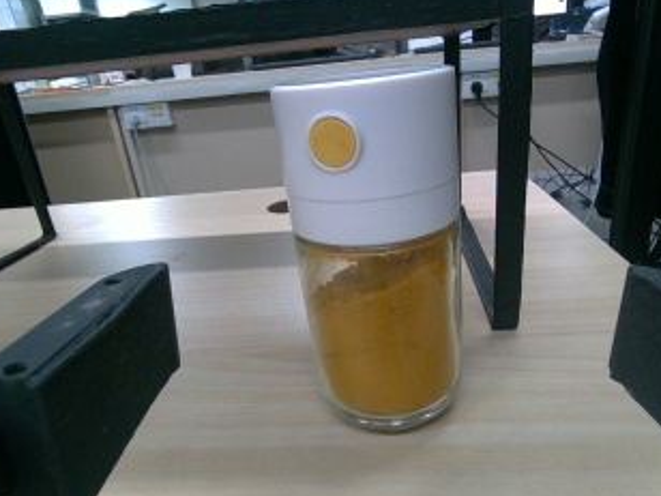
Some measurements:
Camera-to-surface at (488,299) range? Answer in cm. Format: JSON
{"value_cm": 24.7}

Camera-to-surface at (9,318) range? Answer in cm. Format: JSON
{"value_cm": 30.9}

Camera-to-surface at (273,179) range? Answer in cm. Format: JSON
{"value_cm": 159.8}

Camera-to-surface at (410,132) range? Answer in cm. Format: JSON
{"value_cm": 12.6}

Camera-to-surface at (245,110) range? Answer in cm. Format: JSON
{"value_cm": 151.6}

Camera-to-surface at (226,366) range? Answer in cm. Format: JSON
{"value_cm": 22.7}

